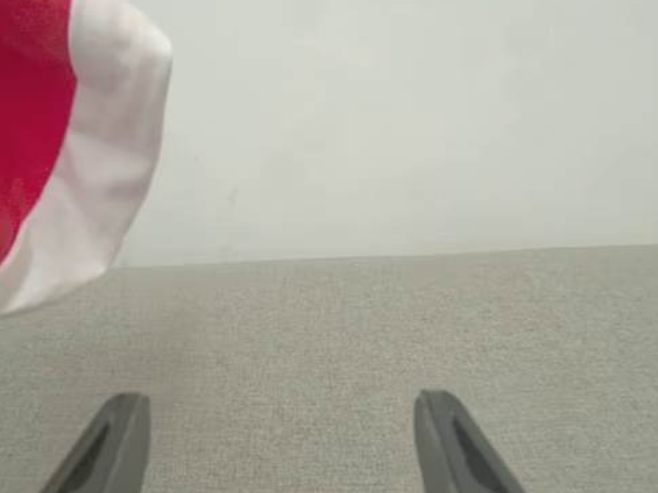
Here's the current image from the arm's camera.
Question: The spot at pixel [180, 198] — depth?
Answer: It's 0.636 meters away.

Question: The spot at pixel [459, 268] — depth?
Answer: It's 0.478 meters away.

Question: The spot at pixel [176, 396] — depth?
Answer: It's 0.330 meters away.

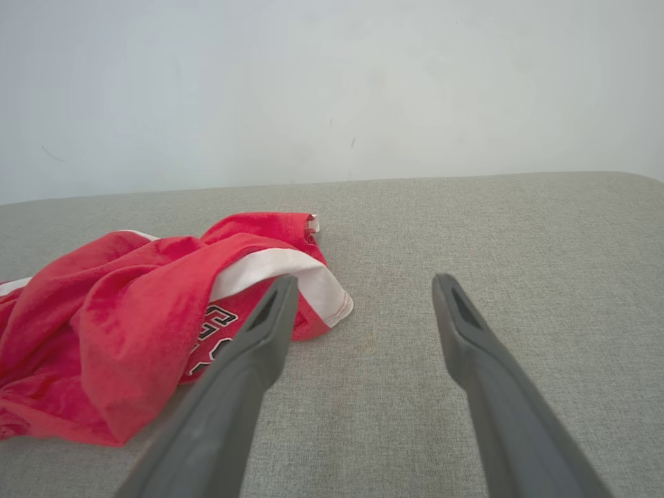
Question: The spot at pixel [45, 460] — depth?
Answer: It's 0.203 meters away.

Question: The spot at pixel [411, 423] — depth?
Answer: It's 0.185 meters away.

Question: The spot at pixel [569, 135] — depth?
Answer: It's 0.504 meters away.

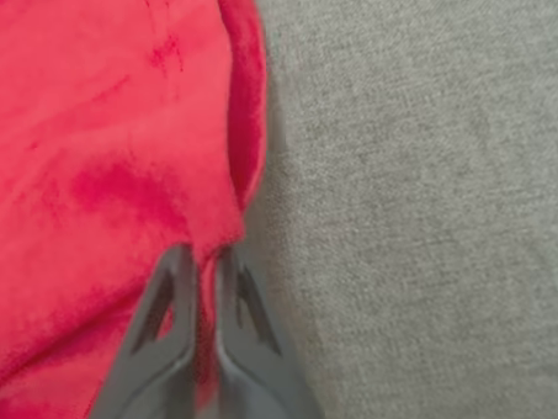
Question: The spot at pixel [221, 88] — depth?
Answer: It's 0.128 meters away.

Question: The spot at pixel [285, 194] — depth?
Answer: It's 0.129 meters away.

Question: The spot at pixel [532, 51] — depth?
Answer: It's 0.129 meters away.

